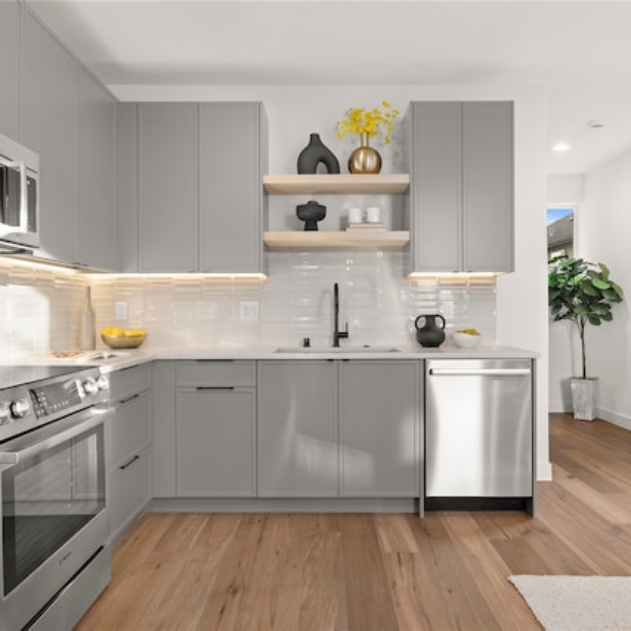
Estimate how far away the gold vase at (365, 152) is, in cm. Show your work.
Opposite edges: (365, 132), (365, 174)
True size ≈ 27.1 cm
Size in pixels = 174 - 132 = 42 px
Focal length ≈ 540 px
Depth = focal length · true size / size in pixels = 540 · 27.1 / 42 = 348.4 cm
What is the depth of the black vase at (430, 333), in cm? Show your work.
Opposite edges: (430, 313), (430, 348)
True size ≈ 22.3 cm
Size in pixels = 348 - 313 = 35 px
Depth = focal length · true size / size in pixels = 540 · 22.3 / 35 = 344.1 cm
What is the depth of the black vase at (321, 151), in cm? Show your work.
Opposite edges: (296, 166), (340, 166)
True size ≈ 28.6 cm
Size in pixels = 340 - 296 = 44 px
Depth = focal length · true size / size in pixels = 540 · 28.6 / 44 = 351.0 cm
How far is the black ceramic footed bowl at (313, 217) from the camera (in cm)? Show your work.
Opposite edges: (295, 213), (327, 213)
True size ≈ 20.6 cm
Size in pixels = 327 - 295 = 32 px
Depth = focal length · true size / size in pixels = 540 · 20.6 / 32 = 347.6 cm
